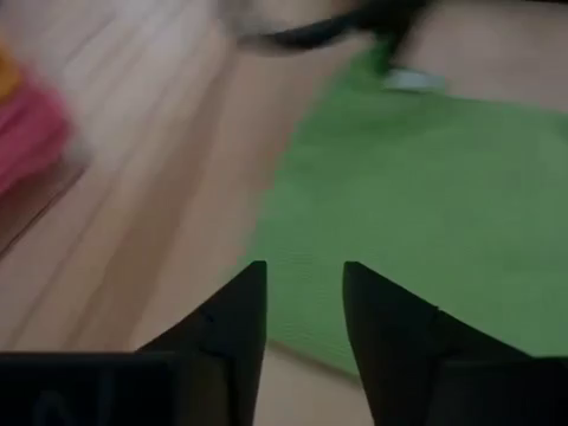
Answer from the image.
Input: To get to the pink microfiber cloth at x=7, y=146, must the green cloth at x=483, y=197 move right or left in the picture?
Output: Left.
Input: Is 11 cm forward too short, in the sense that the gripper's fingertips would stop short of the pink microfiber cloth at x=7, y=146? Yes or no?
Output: No.
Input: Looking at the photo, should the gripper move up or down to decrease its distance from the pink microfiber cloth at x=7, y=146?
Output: Up.
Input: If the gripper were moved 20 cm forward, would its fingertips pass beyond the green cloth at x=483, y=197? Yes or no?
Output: Yes.
